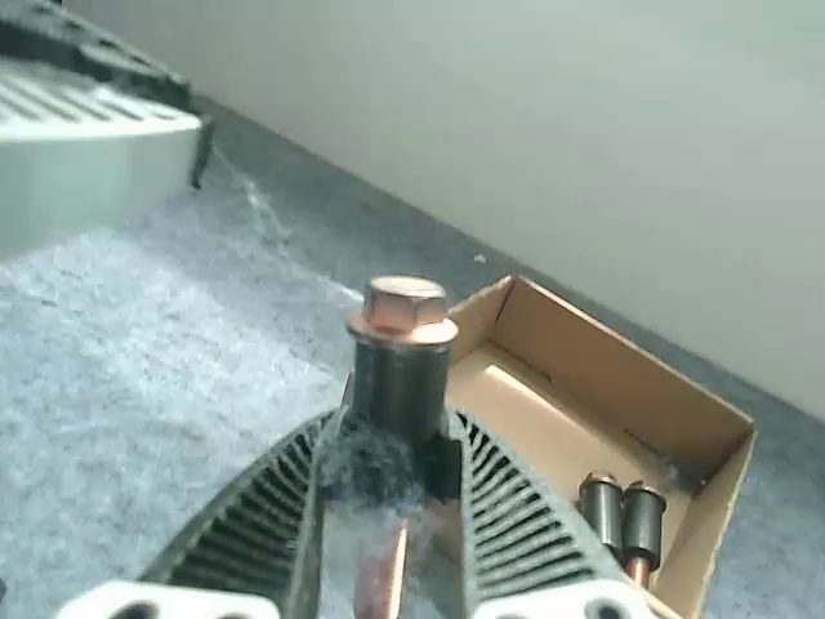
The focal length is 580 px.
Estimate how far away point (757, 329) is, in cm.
42.6
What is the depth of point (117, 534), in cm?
21.1
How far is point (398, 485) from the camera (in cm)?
10.8
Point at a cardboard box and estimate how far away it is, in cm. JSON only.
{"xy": [580, 400], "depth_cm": 35.4}
